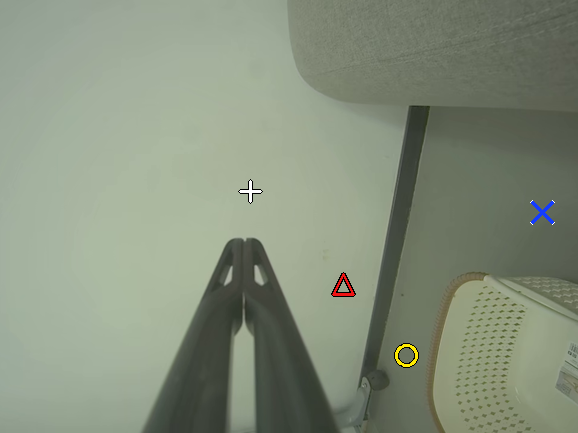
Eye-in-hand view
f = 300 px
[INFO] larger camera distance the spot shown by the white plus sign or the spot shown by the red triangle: spot shown by the red triangle
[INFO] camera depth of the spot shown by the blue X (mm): 441
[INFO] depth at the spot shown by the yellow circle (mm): 746
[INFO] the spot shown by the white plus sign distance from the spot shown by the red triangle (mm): 353
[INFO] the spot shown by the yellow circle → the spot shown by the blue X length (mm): 474
